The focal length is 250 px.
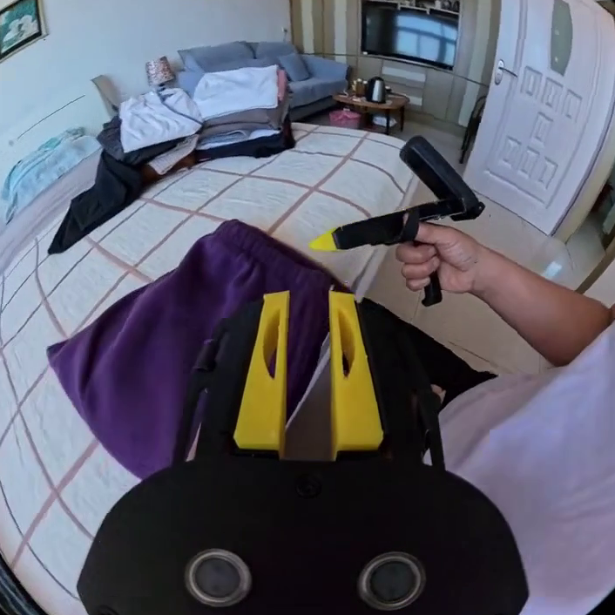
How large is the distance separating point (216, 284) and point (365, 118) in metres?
2.529

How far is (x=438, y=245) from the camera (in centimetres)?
24.9

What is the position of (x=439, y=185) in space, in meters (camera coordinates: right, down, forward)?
(0.157, -0.140, 0.243)

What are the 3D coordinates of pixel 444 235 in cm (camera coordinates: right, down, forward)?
(15.2, -7.7, 24.0)

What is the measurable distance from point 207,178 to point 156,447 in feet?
2.193

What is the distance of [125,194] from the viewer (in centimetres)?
55.1

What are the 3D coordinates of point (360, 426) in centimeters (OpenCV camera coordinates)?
(1.6, 3.5, 6.7)

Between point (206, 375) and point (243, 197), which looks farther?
point (243, 197)

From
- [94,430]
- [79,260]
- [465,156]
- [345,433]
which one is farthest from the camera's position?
[465,156]

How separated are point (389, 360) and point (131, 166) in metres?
0.840

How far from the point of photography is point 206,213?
506 millimetres

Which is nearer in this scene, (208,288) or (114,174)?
(208,288)

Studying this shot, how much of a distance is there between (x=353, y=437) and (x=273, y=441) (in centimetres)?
2.2

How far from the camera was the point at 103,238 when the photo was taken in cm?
48.7

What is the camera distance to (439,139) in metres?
2.424

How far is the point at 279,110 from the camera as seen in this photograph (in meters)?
0.591

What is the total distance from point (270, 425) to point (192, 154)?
865mm

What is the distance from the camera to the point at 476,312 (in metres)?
1.166

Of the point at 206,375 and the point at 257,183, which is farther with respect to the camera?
the point at 257,183

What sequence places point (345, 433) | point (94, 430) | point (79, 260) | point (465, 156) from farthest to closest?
point (465, 156) → point (79, 260) → point (94, 430) → point (345, 433)

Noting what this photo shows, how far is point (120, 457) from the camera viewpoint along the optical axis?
0.730ft

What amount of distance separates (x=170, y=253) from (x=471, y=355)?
129.5 centimetres

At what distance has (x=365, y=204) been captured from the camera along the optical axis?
0.540 m
